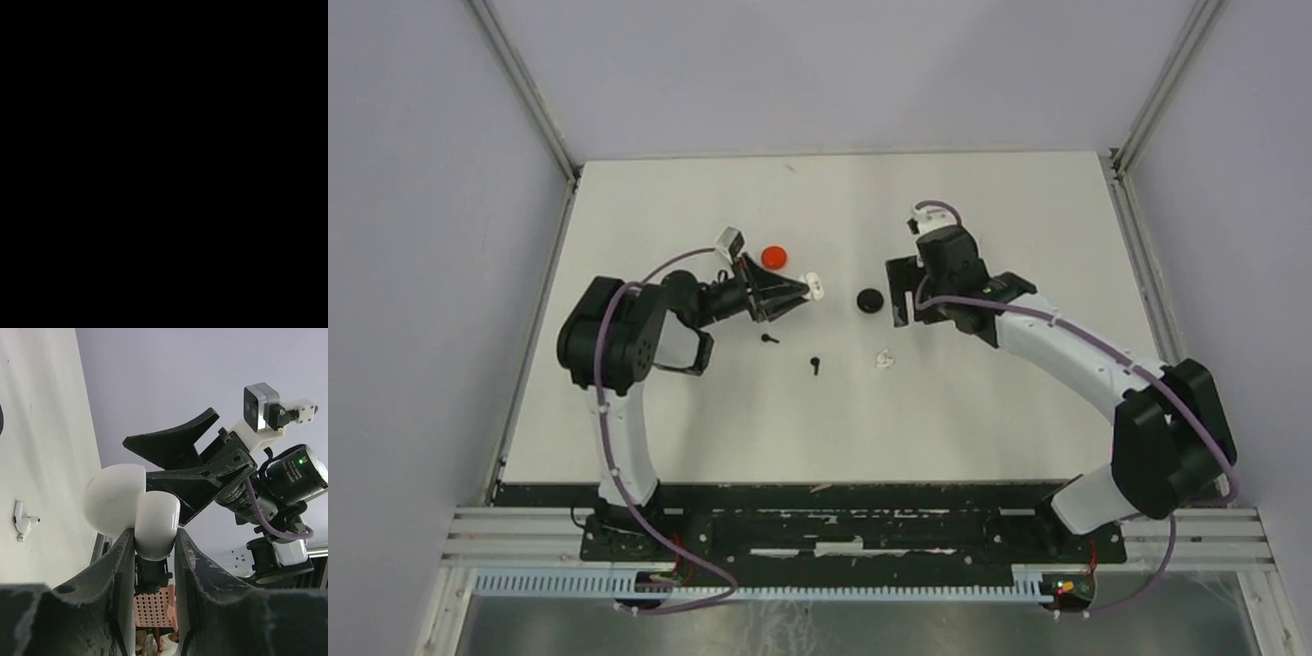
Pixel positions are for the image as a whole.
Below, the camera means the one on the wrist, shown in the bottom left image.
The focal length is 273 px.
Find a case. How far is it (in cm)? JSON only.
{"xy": [158, 520], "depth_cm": 12.6}
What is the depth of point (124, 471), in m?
0.139
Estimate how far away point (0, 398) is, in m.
0.264
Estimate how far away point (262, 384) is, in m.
0.294
